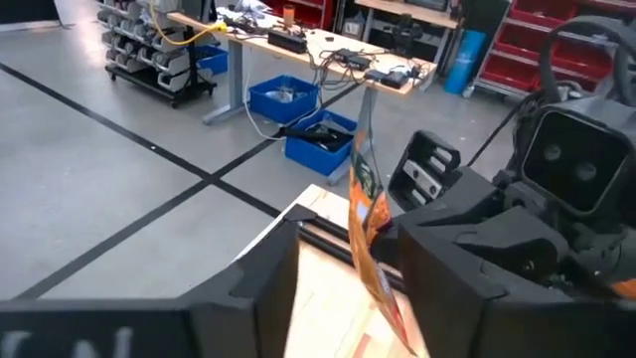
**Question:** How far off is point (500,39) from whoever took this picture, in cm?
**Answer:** Roughly 365.5 centimeters

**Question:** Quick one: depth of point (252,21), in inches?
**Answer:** Roughly 88.9 inches

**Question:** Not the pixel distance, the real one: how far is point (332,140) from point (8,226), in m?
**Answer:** Roughly 1.914 meters

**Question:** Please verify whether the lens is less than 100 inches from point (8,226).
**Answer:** Yes

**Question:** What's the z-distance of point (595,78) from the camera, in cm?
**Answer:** Roughly 337.1 centimeters

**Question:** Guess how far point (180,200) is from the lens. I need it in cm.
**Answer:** Roughly 192.3 centimeters

